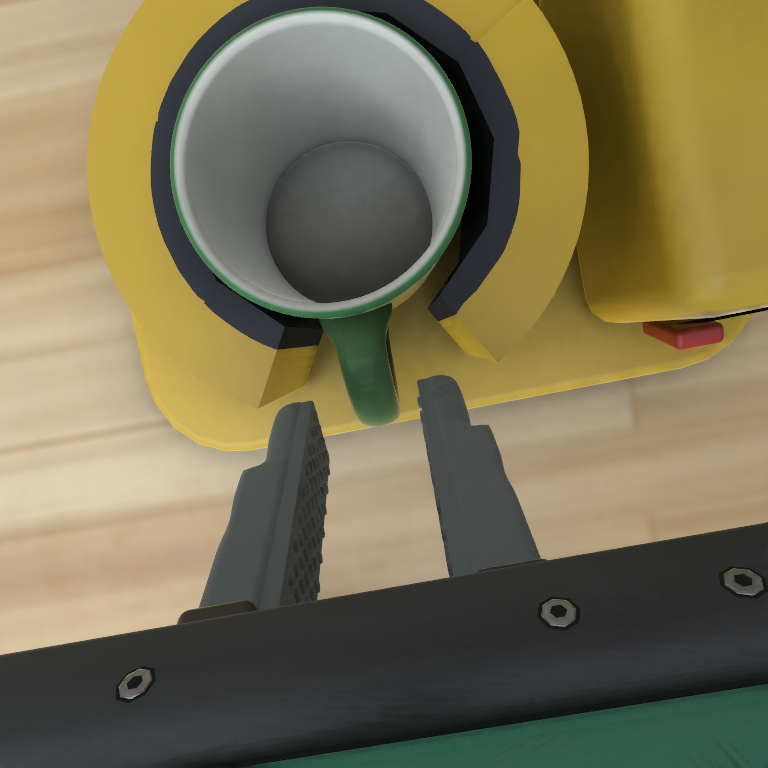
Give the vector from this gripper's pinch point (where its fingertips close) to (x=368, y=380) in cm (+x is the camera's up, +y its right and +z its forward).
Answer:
(1.1, -0.1, 0.6)

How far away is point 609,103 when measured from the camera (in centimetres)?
18.1

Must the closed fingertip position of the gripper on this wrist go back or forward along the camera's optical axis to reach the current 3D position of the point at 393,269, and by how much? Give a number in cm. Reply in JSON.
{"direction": "forward", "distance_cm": 8.1}

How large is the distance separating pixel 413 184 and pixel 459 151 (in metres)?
0.09

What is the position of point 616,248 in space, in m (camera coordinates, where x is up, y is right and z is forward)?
(0.045, 0.077, 0.197)

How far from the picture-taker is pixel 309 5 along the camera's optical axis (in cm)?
16.3

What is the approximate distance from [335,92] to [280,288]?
6.7 cm

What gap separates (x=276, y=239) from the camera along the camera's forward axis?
0.806ft

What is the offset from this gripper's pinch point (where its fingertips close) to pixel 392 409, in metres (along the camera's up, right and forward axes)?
(0.002, 0.006, 0.018)

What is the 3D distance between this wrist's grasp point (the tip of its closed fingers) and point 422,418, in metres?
0.03

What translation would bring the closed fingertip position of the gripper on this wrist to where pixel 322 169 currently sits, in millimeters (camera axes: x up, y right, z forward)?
(97, -22, 78)

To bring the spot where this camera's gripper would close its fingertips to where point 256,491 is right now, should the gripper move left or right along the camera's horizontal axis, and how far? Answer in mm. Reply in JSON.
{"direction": "left", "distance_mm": 23}

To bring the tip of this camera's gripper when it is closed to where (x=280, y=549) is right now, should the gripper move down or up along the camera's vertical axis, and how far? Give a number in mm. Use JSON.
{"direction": "down", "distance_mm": 20}

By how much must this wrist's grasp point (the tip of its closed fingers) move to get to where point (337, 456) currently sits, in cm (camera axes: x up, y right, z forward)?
(-2.5, -1.9, 12.5)

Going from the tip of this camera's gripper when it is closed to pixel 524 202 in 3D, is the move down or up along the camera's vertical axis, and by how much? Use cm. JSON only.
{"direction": "up", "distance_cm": 6.0}

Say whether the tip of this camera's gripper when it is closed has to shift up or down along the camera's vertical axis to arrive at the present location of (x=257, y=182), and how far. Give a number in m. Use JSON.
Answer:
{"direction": "up", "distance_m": 0.085}

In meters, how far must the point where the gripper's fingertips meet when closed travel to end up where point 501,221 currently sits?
0.07

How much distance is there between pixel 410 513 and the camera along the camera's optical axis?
29.1 cm

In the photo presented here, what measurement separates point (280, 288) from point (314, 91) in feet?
0.21

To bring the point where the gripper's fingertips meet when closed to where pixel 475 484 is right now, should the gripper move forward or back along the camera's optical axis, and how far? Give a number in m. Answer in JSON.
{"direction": "back", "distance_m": 0.052}
